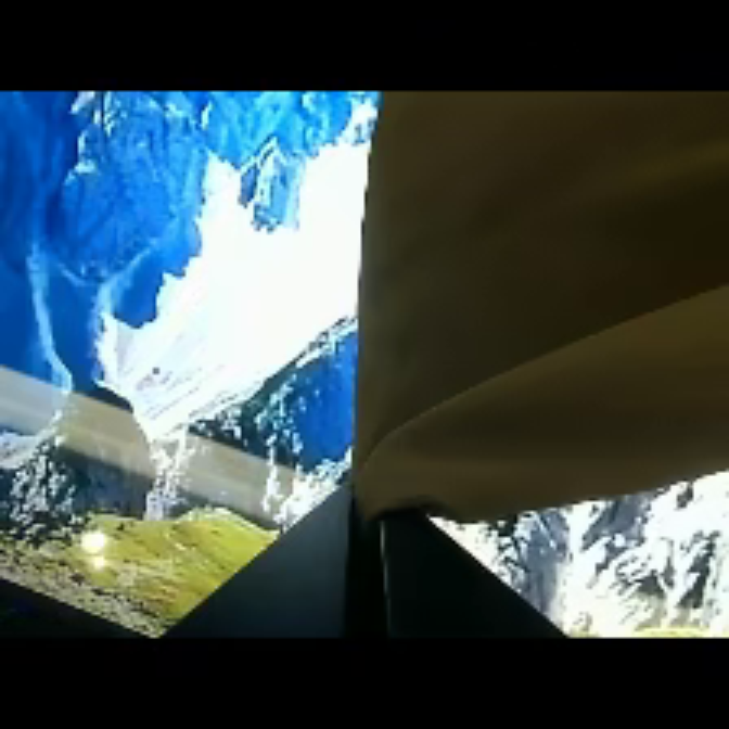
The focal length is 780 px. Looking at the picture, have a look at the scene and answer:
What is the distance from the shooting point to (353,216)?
260 millimetres

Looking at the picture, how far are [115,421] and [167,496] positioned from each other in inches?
1.36

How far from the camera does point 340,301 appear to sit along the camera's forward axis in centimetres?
26.7

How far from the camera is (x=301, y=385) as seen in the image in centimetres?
27.6

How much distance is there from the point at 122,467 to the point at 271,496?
0.060m

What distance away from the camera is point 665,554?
0.256 m

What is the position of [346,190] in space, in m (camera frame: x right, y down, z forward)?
(0.002, -0.063, 0.259)

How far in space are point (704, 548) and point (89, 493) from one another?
22.2 cm

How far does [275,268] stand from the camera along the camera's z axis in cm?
27.0

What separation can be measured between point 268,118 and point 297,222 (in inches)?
1.41

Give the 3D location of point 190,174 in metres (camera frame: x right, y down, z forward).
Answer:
(-0.052, -0.071, 0.272)

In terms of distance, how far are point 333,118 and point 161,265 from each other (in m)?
0.080

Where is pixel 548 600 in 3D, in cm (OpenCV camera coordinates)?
(7.1, 7.6, 26.8)

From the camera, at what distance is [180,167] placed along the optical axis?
272 mm

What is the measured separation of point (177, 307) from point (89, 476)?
0.078m

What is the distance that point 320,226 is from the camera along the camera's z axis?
263 mm

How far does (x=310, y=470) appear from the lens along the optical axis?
281mm

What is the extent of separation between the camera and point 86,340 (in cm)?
29.2
